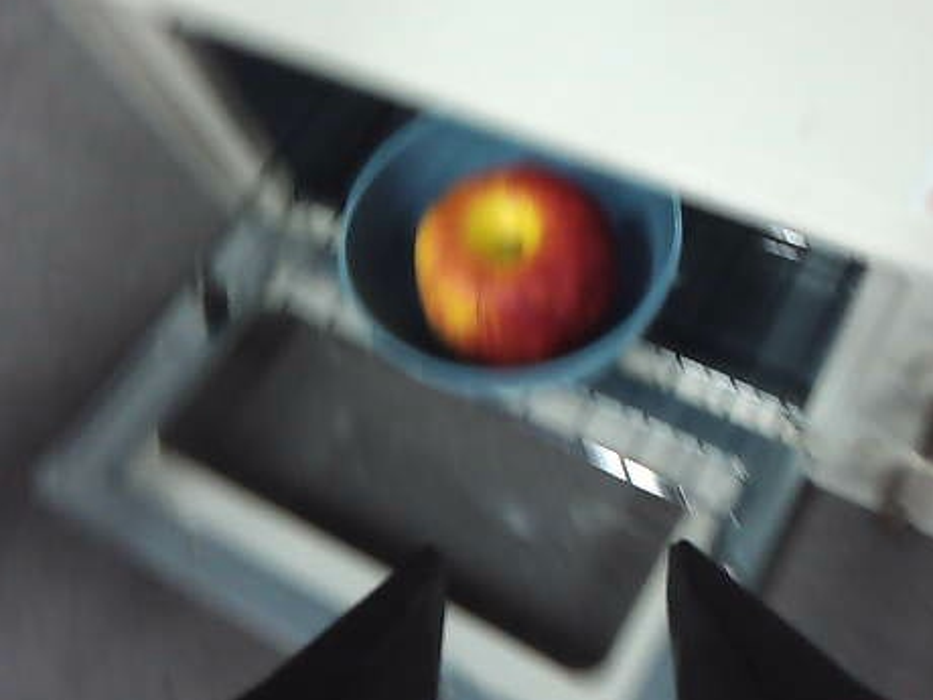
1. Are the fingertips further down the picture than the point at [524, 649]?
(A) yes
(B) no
B
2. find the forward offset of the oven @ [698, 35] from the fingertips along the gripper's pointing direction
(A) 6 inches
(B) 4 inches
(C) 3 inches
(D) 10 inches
A
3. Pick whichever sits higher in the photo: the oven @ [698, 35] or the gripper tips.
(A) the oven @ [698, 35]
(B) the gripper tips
A
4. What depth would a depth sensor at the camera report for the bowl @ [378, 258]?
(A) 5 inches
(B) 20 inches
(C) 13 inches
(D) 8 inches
C
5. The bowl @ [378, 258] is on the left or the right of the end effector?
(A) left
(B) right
A
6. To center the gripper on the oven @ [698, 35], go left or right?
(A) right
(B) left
A
